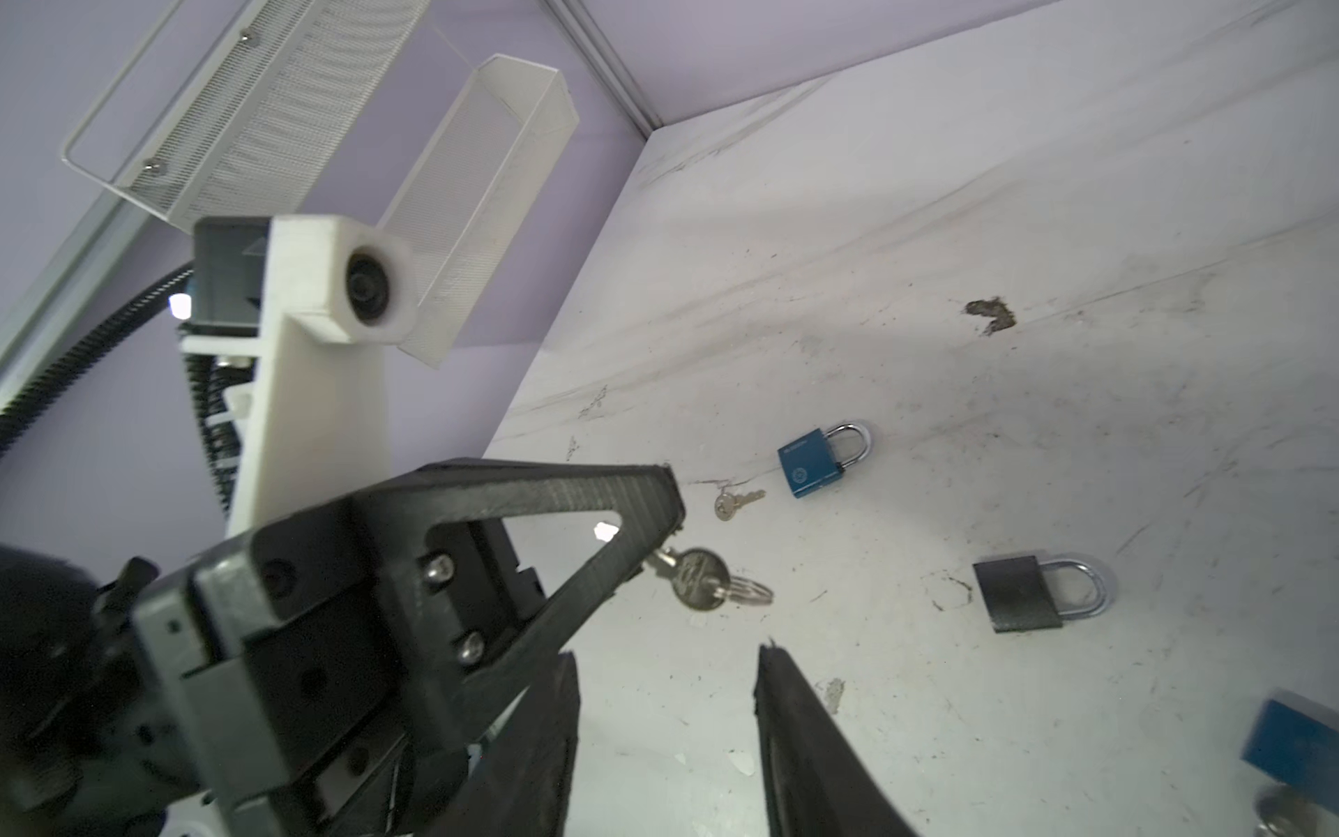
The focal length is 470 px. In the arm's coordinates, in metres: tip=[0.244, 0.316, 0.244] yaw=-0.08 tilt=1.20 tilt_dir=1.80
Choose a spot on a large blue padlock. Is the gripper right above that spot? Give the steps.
Large blue padlock: pixel (816, 464)
Going straight down, the gripper lands at: (930, 724)
Error right in the picture ≈ -0.023 m
Error up in the picture ≈ 0.143 m
Picture right, in the arm's axes = (cos(yaw), sin(yaw)) = (cos(-0.08), sin(-0.08)) = (0.997, -0.080)
Picture up, in the arm's axes = (-sin(yaw), cos(yaw)) = (0.080, 0.997)
Move = error right × picture right + error up × picture up = -0.023 × (0.997, -0.080) + 0.143 × (0.080, 0.997) = (-0.011, 0.144) m
New position = tip + move = (0.244, 0.316) + (-0.011, 0.144) = (0.233, 0.460) m
Length of the move = √((-0.011)² + 0.144²) = 0.144 m
Lined up (within 0.02 m)? 0.144 ≥ 0.02, so no
